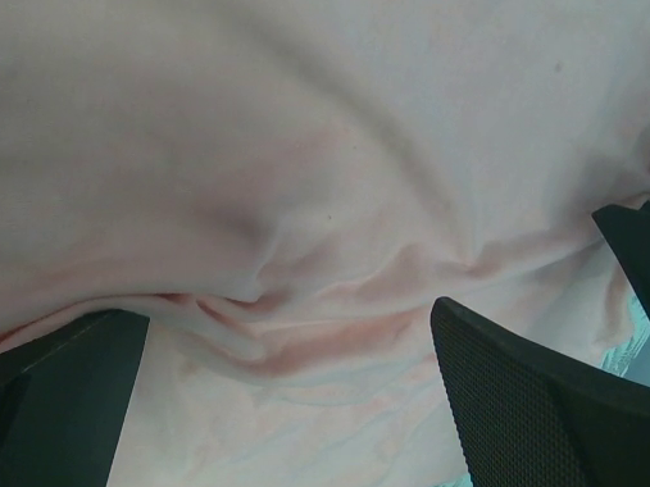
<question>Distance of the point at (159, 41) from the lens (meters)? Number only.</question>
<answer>0.119</answer>
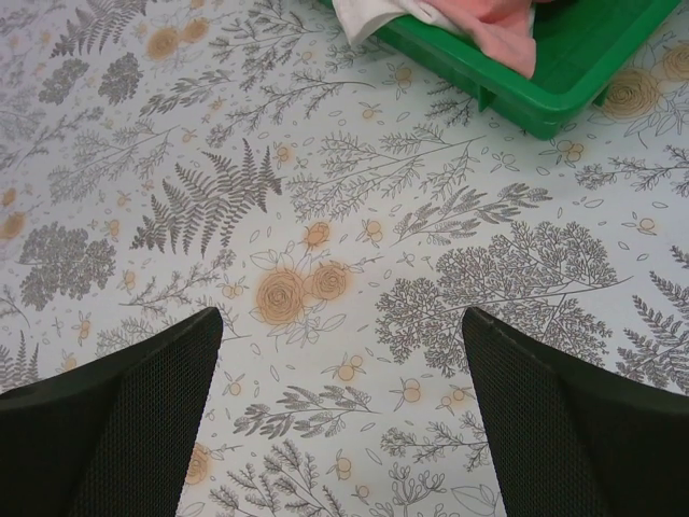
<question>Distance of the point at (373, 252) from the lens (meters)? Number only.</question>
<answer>0.310</answer>
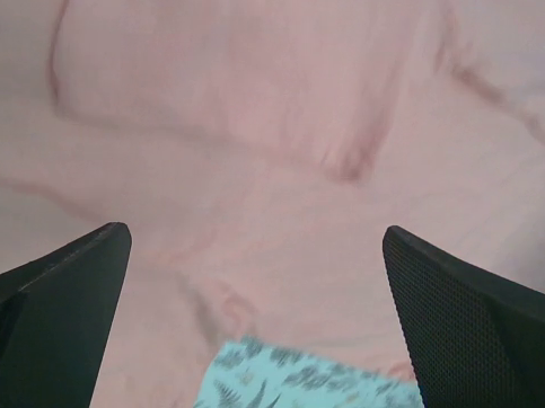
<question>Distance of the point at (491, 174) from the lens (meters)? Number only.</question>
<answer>0.337</answer>
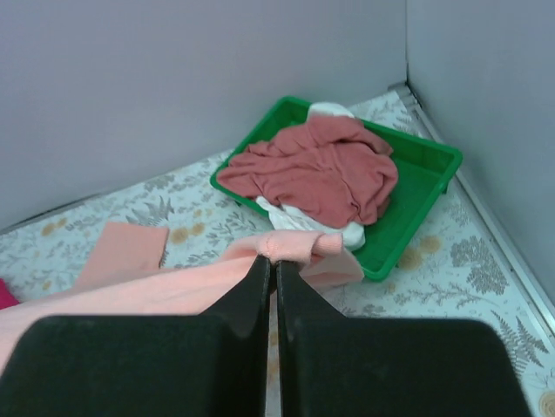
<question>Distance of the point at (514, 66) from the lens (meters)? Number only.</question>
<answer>0.381</answer>
